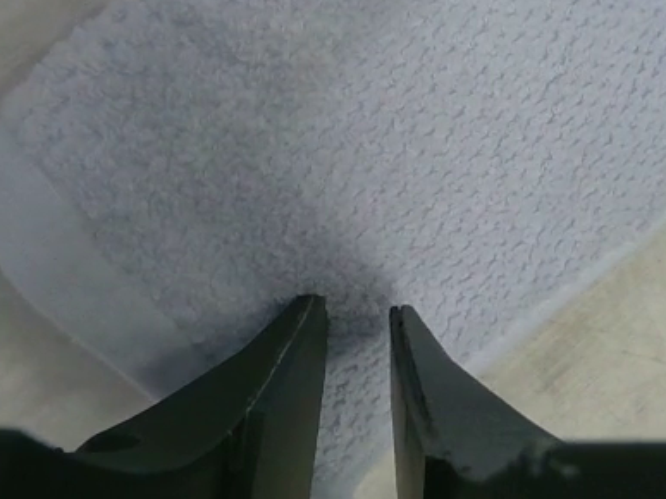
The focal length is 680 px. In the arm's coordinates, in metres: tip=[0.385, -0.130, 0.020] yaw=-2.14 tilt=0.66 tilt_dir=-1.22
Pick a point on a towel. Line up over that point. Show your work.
Towel: at (432, 86)
Going straight down, the gripper lands at: (346, 309)
Offset right in the image ≈ 0.020 m
Offset up in the image ≈ 0.048 m
Image right, in the arm's axes = (cos(yaw), sin(yaw)) = (cos(-2.14), sin(-2.14)) = (-0.539, -0.842)
Image up, in the arm's axes = (-sin(yaw), cos(yaw)) = (0.842, -0.539)
Move = offset right × image right + offset up × image up = 0.020 × (-0.539, -0.842) + 0.048 × (0.842, -0.539) = (0.030, -0.043) m
Goal = tip + move = (0.385, -0.130) + (0.030, -0.043) = (0.415, -0.173) m
Distance to move = √(0.030² + (-0.043)²) = 0.052 m
Already lined up (within 0.02 m)? 0.052 ≥ 0.02, so no
